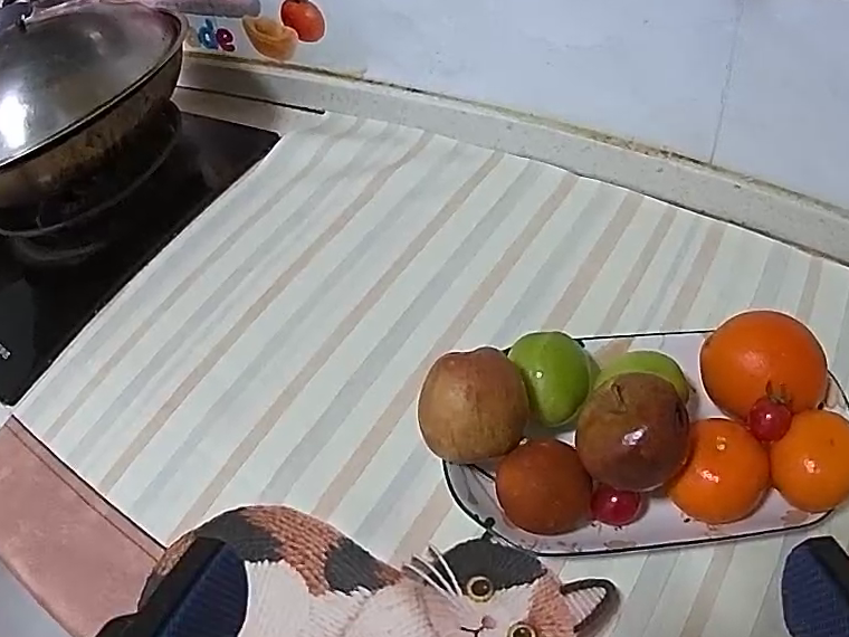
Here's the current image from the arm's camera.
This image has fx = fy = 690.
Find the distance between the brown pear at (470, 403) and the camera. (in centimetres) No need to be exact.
About 38 cm.
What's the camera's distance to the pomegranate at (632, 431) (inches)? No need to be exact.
It's roughly 14 in from the lens.
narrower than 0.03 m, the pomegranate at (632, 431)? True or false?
false
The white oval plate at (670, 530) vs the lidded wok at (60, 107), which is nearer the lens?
The white oval plate sits closer.
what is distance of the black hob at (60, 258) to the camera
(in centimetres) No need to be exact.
59 cm.
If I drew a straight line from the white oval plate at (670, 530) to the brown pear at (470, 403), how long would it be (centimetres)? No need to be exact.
approx 15 cm
